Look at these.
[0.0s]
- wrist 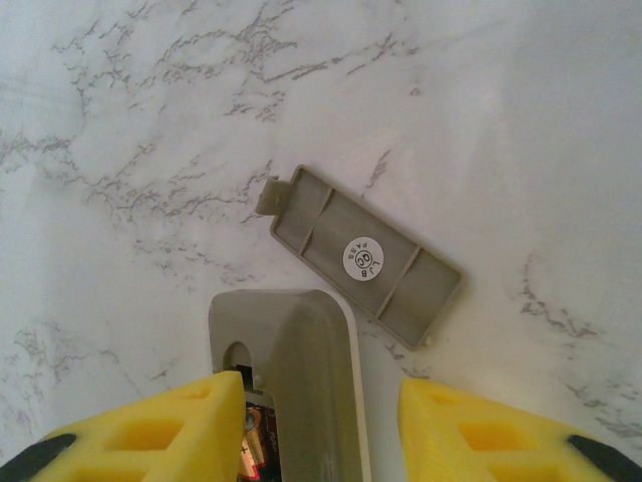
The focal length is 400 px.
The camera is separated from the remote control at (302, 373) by 9.2 centimeters.
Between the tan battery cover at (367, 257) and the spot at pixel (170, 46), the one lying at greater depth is the spot at pixel (170, 46).
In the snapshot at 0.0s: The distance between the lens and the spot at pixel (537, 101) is 8.0 centimeters.
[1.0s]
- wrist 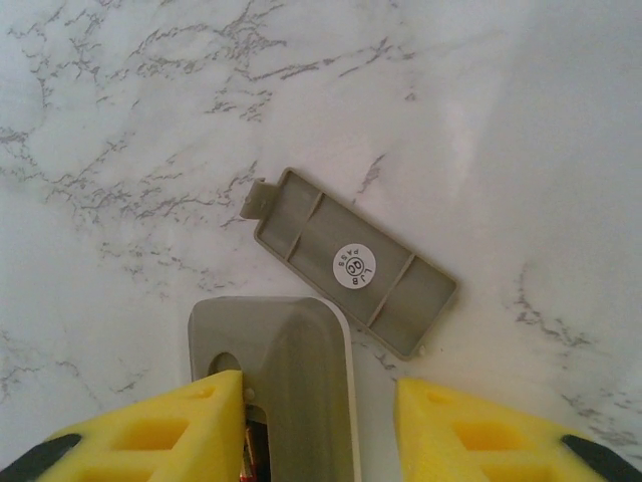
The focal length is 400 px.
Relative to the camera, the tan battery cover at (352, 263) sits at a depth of 10.0 centimeters.
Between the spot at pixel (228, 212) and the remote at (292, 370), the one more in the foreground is the remote at (292, 370).
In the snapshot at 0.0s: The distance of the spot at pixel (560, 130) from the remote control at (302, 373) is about 7.5 centimeters.
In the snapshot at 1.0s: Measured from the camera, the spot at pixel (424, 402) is 7.6 centimeters away.
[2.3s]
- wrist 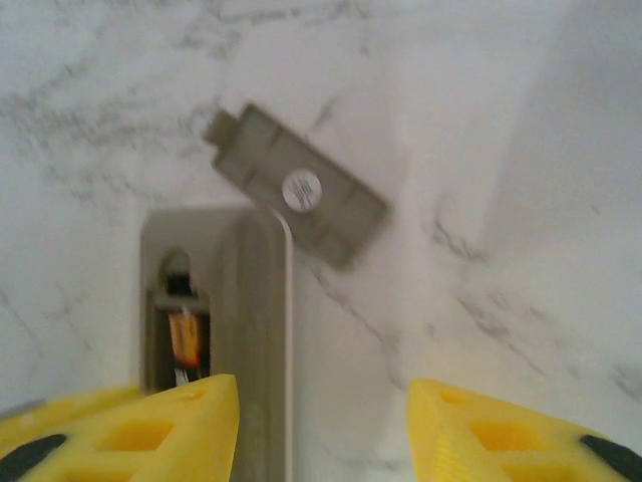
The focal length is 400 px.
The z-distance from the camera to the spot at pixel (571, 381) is 9.0 centimeters.
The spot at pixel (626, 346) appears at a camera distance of 8.7 centimeters.
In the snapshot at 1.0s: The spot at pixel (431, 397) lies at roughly 7.9 centimeters from the camera.
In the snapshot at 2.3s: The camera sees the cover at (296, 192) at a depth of 11.4 centimeters.
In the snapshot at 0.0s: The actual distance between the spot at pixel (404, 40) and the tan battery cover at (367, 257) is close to 5.4 centimeters.
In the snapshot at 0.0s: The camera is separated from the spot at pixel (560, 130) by 7.8 centimeters.
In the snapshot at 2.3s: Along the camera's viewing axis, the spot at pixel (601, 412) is 8.8 centimeters out.
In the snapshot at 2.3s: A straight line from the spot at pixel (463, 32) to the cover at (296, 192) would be 6.0 centimeters long.
